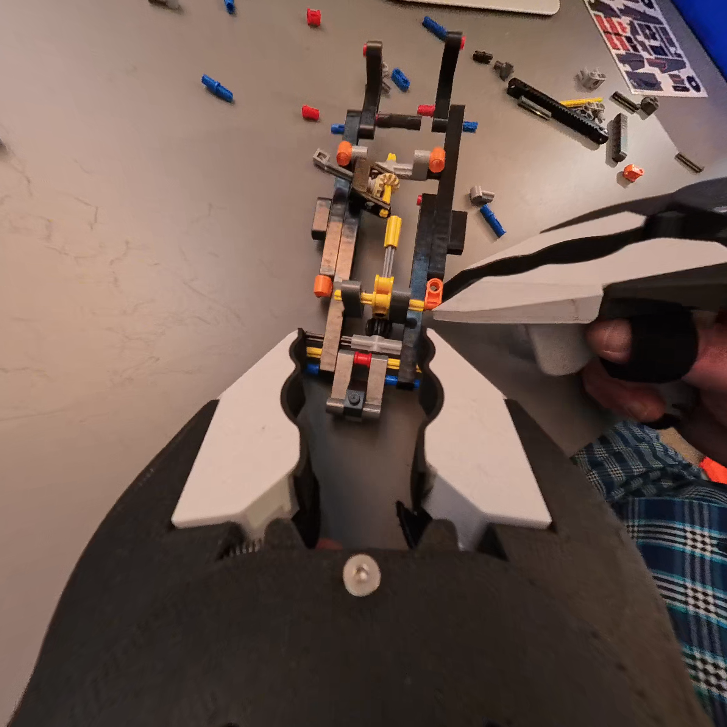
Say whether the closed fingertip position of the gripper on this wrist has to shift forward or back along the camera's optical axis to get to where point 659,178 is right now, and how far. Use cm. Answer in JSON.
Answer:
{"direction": "forward", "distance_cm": 13.9}

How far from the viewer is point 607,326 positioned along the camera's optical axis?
0.406 ft

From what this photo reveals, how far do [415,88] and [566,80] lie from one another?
0.174 m

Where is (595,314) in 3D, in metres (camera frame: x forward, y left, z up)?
(0.116, -0.088, 0.019)

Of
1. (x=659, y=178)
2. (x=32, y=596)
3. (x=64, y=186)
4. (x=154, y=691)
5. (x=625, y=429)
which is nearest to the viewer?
(x=154, y=691)

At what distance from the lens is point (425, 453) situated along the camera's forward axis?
2.93 inches

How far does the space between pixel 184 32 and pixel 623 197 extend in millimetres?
344

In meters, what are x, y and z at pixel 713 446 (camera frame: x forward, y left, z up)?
(0.158, -0.181, -0.043)

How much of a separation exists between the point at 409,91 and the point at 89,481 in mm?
295

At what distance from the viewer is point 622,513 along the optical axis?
0.144 meters

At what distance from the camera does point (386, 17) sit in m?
0.229

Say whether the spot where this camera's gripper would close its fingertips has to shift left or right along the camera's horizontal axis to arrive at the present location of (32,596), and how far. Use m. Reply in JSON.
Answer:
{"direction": "left", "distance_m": 0.115}

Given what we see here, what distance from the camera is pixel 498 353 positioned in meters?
0.188

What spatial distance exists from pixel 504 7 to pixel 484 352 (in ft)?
1.075

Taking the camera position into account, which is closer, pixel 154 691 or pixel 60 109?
pixel 154 691

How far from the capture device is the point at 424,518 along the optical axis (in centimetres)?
15.1

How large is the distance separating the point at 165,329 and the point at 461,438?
13.3cm

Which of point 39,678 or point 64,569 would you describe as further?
point 64,569

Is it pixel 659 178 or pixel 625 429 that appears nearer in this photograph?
pixel 625 429

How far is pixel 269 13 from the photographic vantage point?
7.74 inches

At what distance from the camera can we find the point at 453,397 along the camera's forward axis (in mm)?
91

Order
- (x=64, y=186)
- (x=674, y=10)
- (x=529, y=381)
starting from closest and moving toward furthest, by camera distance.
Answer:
1. (x=64, y=186)
2. (x=529, y=381)
3. (x=674, y=10)

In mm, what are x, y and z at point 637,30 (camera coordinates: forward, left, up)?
(350, -314, 381)

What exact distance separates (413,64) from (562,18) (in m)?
0.221

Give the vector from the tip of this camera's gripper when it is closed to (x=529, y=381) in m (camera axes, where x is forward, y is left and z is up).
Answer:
(0.039, -0.104, -0.026)

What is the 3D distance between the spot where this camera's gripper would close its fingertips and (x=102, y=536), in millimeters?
117

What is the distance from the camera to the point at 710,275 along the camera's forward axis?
0.097 meters
